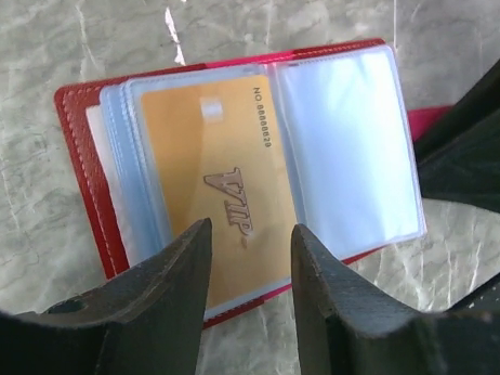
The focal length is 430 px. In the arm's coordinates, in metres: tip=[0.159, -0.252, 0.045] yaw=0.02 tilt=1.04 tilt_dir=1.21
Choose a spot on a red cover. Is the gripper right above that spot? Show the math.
Red cover: pixel (75, 98)
Going straight down, the gripper lands at: (224, 228)
Offset right in the picture ≈ -0.054 m
Offset up in the picture ≈ 0.046 m
Picture right, in the arm's axes = (cos(yaw), sin(yaw)) = (cos(0.02), sin(0.02)) = (1.000, 0.020)
Picture up, in the arm's axes = (-sin(yaw), cos(yaw)) = (-0.020, 1.000)
Move = offset right × picture right + offset up × picture up = -0.054 × (1.000, 0.020) + 0.046 × (-0.020, 1.000) = (-0.055, 0.045) m
Goal = tip + move = (0.159, -0.252) + (-0.055, 0.045) = (0.104, -0.207) m
Distance to move = √((-0.055)² + 0.045²) = 0.071 m
Lined up (within 0.02 m)? 0.071 ≥ 0.02, so no
